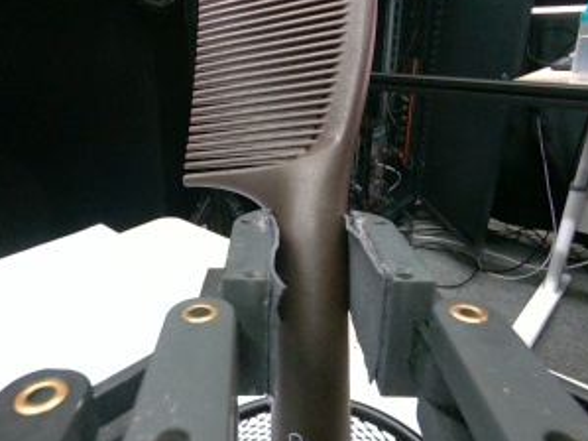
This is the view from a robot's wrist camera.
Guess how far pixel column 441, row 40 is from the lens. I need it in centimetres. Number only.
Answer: 156.7
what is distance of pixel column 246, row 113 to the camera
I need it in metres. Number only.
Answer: 0.097
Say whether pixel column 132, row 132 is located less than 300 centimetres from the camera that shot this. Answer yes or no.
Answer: yes
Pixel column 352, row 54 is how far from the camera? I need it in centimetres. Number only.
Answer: 9.0
